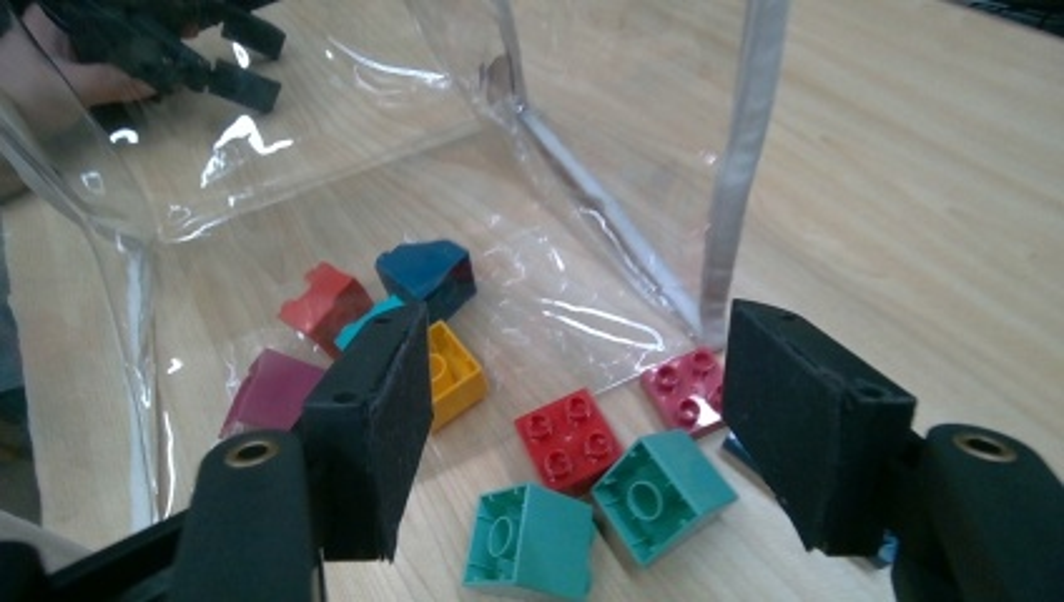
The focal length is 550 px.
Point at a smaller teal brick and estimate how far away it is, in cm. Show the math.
Position in the image: (663, 492)
Endpoints: (610, 529), (703, 457)
Apparent span = √((703 − 610)² + (529 − 457)²) = 118 px
Physical span ≈ 4.1 cm
Depth = focal length × physical span ÷ apparent span = 550 × 4.1 ÷ 118 = 19.1 cm
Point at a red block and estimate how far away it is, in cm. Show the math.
Position in the image: (573, 450)
Endpoints: (550, 405), (591, 486)
Apparent span = √((591 − 550)² + (486 − 405)²) = 91 px
Physical span ≈ 3.2 cm
Depth = focal length × physical span ÷ apparent span = 550 × 3.2 ÷ 91 = 19.3 cm
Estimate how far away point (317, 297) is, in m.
0.232
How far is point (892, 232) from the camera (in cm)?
26.6
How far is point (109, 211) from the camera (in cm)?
29.1
